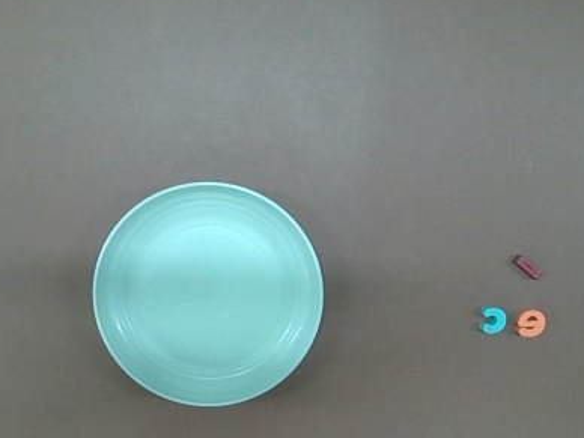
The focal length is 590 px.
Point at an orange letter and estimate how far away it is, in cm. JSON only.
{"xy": [530, 322], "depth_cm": 53.0}
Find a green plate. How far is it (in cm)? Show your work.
Pixel: (208, 291)
Opposite edges: (94, 294), (322, 294)
Span in pixels = 322 - 94 = 228 px
True span ≈ 19.7 cm
Depth = focal length * true span / span in pixels = 590 * 19.7 / 228 = 51.0 cm
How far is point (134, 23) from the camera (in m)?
0.486
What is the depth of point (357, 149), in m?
0.507
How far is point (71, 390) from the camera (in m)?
0.541
